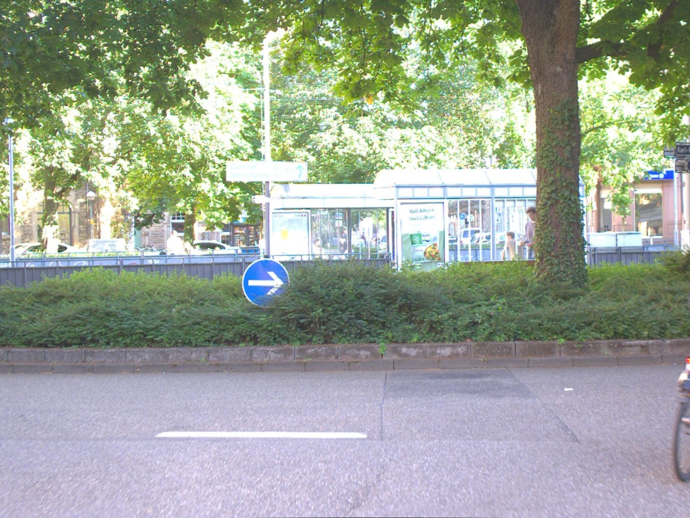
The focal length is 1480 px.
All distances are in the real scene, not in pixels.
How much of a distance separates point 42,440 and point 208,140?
138ft

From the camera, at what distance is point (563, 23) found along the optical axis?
64.5 ft

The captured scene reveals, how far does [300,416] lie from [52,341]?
692cm

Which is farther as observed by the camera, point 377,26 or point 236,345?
point 377,26

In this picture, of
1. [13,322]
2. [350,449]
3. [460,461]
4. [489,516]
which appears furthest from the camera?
[13,322]

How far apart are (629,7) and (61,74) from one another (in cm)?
817

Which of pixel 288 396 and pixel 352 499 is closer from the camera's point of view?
pixel 352 499

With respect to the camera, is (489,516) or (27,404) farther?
(27,404)

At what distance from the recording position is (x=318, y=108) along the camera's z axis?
54823 mm

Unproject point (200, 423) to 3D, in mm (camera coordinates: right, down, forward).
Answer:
(-1143, 1289, 11696)

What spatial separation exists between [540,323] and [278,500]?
948 centimetres

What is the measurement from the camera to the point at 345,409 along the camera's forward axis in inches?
494

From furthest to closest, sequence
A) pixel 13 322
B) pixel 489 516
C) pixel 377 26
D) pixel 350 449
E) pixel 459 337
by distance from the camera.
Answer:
pixel 377 26
pixel 13 322
pixel 459 337
pixel 350 449
pixel 489 516

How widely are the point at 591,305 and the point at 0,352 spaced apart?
7.21m

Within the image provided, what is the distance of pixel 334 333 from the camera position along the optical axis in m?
17.5

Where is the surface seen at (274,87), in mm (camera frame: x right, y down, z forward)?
(-2804, -6707, 58293)

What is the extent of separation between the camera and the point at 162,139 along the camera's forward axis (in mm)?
57565

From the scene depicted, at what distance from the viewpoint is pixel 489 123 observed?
57974 millimetres

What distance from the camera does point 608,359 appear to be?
16.7 meters

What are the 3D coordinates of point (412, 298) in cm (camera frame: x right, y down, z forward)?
(80, 46, 1746)

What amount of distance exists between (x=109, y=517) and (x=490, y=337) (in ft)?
31.6

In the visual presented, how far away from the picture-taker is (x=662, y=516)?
7846 millimetres

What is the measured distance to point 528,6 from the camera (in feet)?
73.8
